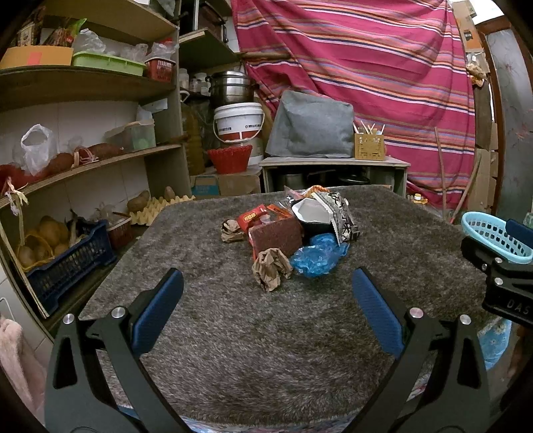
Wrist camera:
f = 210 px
Does the crumpled brown paper measure less than 0.03 m from side to side? Reply YES or NO. NO
Tell me the distance between the red wrapper at (252, 217) and the white bucket at (238, 122). Measure in meters. Number only. 0.927
Which is closer to the camera if you compare the red wrapper and the grey shaggy cover? grey shaggy cover
The crumpled brown paper and the brown sponge block: which of them is farther from the lens? brown sponge block
Estimate the distance between the camera and the blue plastic bag. Measure in meters. Number only. 0.238
